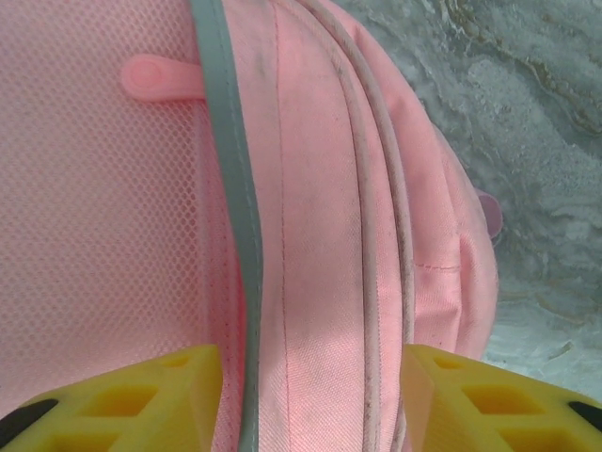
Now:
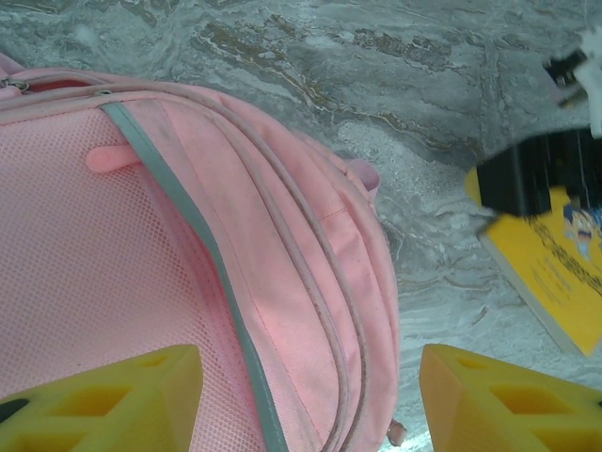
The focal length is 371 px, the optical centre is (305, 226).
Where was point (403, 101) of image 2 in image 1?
[564, 50]
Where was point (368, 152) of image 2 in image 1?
[498, 107]
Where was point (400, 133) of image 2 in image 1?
[545, 94]
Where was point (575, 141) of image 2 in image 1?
moved
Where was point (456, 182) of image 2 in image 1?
[592, 180]
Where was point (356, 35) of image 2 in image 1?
out of view
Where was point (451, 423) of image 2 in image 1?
on the gripper
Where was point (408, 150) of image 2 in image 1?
[548, 120]
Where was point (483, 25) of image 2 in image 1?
out of view
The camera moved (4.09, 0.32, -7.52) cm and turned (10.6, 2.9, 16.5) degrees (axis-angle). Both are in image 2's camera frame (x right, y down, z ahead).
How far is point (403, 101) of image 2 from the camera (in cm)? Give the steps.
Match in image 1: (564, 50)
Lens distortion: small
With the camera's turn undone = (564, 50) rotated by (-10.6, -2.9, -16.5) degrees = (474, 76)
Shift in x = 474 - 403 = 71 px
Pixels from centre = 474 - 305 = 169 px
Depth = (focal length * move right - pixels from centre * move ahead) / shift = (371 * 4.09 - 169 * (-7.52)) / 71 = (1517.39 - (-1270.88)) / 71 = 2788.27 / 71 = 39.3 cm
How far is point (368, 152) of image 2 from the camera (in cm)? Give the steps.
Match in image 1: (498, 107)
Lens distortion: small
With the camera's turn undone = (498, 107) rotated by (-10.6, -2.9, -16.5) degrees = (437, 137)
Shift in x = 437 - 368 = 69 px
Pixels from centre = 437 - 305 = 132 px
Depth = (focal length * move right - pixels from centre * move ahead) / shift = (371 * 4.09 - 132 * (-7.52)) / 69 = (1517.39 - (-992.64)) / 69 = 2510.03 / 69 = 36.4 cm
